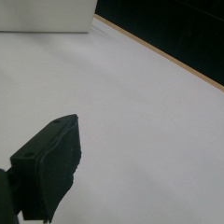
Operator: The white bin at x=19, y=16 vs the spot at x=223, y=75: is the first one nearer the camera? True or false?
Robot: true
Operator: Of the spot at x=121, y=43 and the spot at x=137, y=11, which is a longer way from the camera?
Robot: In this photo, of the spot at x=121, y=43 and the spot at x=137, y=11, the more distant one is the spot at x=137, y=11.
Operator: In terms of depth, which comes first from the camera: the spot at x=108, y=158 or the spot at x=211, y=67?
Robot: Between the spot at x=108, y=158 and the spot at x=211, y=67, the lens is nearest to the spot at x=108, y=158.
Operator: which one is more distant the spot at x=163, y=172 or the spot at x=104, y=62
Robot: Of the spot at x=163, y=172 and the spot at x=104, y=62, the one farther from the camera is the spot at x=104, y=62.
